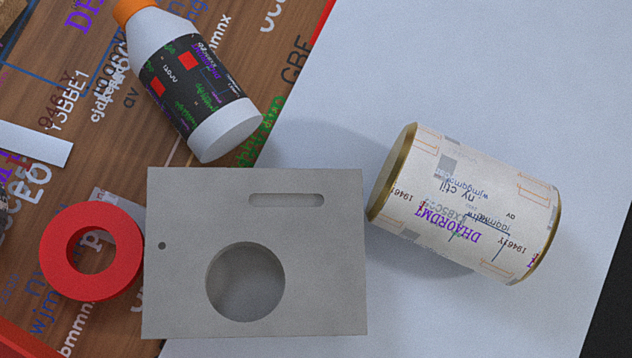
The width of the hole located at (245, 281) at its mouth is 0.05 meters.
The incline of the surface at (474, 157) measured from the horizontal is 39°.
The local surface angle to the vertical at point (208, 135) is 57°.
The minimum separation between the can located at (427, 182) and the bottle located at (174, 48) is 0.09 meters.
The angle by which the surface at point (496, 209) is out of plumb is 83°.
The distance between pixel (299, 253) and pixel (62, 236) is 0.16 meters.
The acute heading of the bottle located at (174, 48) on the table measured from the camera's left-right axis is 53°.
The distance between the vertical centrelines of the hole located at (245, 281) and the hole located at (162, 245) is 0.05 meters.
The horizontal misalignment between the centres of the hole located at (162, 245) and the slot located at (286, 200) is 0.08 meters.
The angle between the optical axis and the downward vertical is 14°.
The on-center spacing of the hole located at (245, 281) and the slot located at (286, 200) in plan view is 0.06 meters.
